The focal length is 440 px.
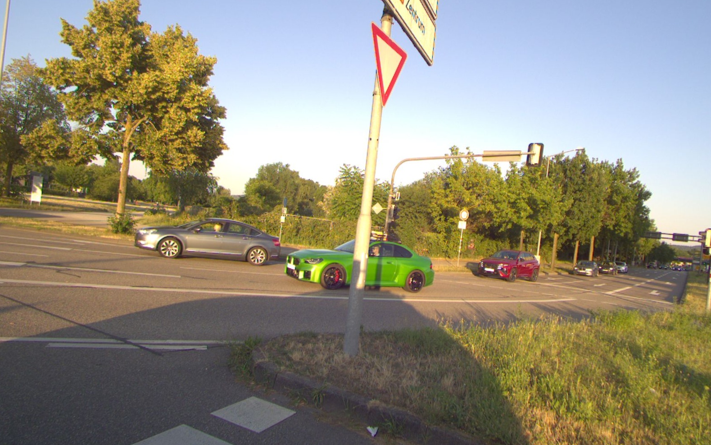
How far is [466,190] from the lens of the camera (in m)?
37.4

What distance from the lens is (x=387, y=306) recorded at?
9.81 m

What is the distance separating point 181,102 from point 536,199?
26718 millimetres

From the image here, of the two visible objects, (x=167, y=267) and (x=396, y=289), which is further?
(x=396, y=289)

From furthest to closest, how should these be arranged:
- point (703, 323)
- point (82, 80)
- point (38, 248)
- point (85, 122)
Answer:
point (85, 122)
point (82, 80)
point (38, 248)
point (703, 323)

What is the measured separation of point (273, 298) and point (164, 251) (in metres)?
6.89

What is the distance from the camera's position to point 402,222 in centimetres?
3228

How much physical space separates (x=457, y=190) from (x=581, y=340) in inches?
1020

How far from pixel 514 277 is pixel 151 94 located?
61.4 feet

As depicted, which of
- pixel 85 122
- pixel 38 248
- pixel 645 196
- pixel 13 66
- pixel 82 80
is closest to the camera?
pixel 38 248

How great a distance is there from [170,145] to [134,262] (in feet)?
30.0

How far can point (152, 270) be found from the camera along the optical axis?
11.5 metres

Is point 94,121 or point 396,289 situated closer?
point 396,289

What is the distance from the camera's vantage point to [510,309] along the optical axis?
1175 cm

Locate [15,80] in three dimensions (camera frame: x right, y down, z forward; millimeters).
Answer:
(-20671, -8347, 28453)

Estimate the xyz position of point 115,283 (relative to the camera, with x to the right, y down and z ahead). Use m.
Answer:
(-4.63, 1.14, 8.83)

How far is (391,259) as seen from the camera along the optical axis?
1260 cm

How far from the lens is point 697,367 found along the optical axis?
5557mm

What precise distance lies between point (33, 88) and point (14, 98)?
1.21m

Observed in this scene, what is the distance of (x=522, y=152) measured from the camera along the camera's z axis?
18659 millimetres

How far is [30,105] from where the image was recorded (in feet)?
92.4

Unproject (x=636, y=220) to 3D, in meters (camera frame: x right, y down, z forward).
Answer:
(33.86, -0.28, 51.96)

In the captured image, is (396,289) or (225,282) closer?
(225,282)
